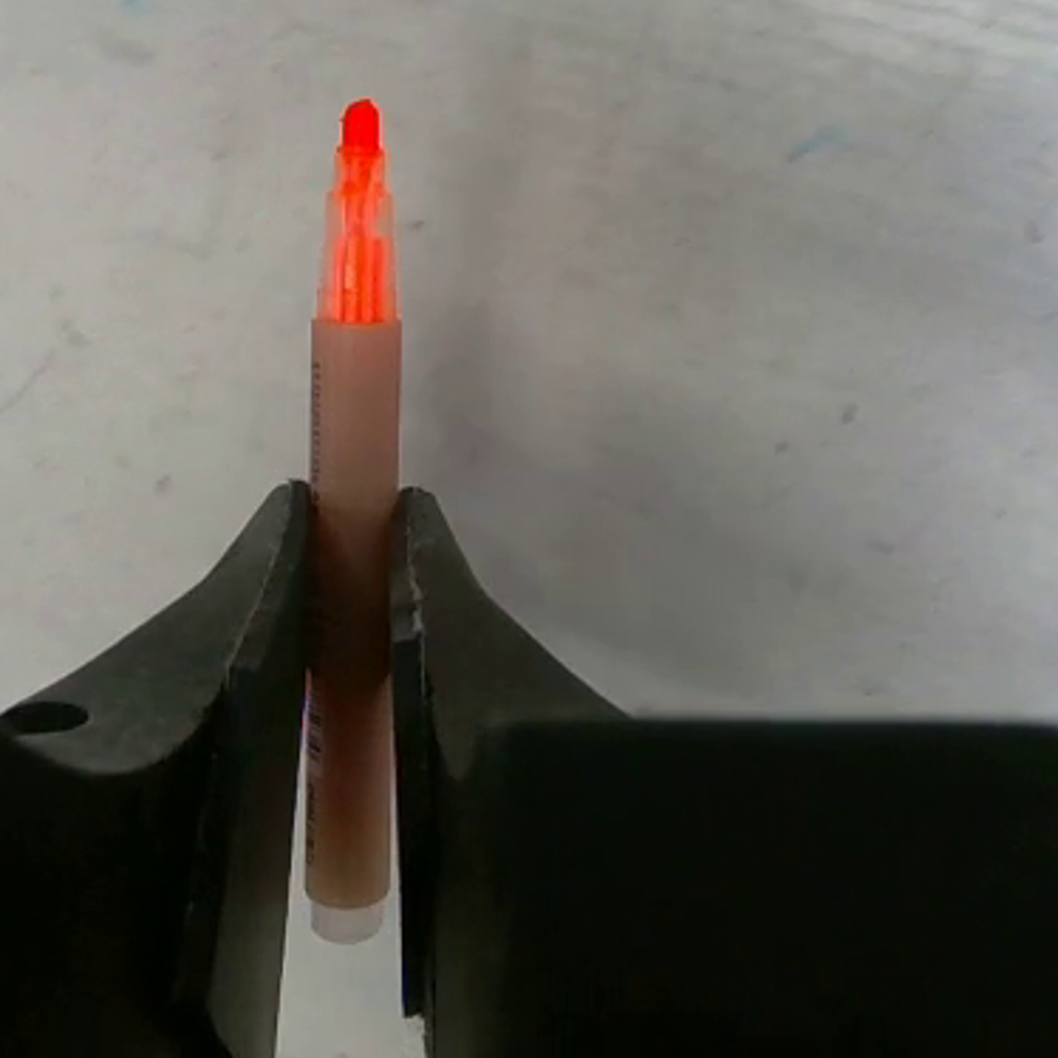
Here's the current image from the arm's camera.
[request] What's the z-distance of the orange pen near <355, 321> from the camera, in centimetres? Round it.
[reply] 13
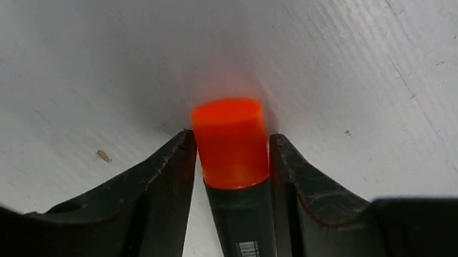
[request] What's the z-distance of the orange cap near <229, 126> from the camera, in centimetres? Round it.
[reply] 13
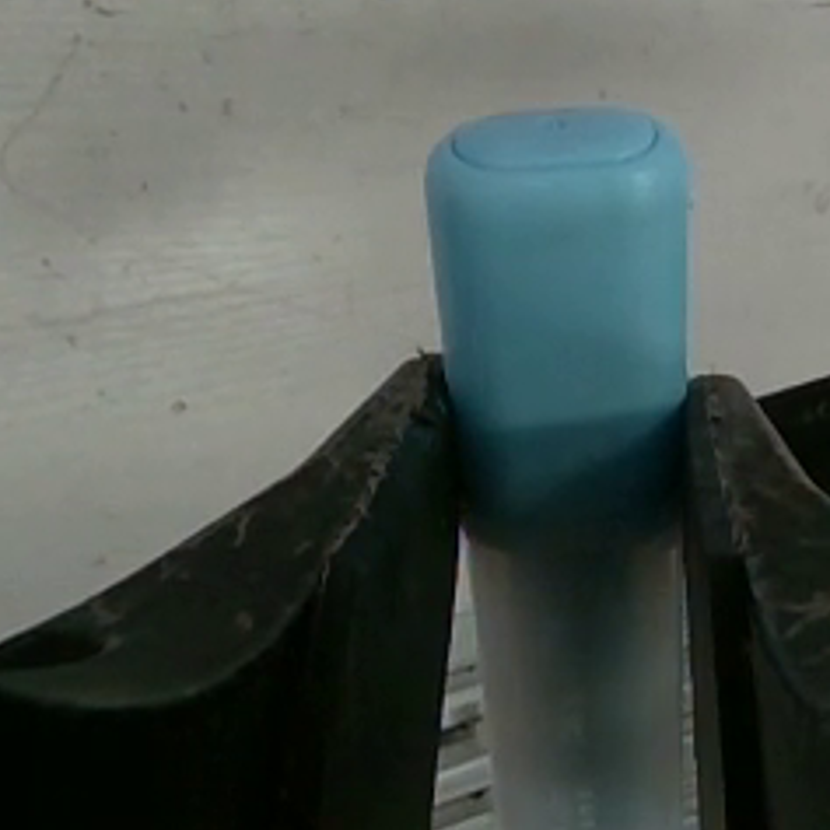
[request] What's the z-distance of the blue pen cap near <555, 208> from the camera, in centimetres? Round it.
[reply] 12
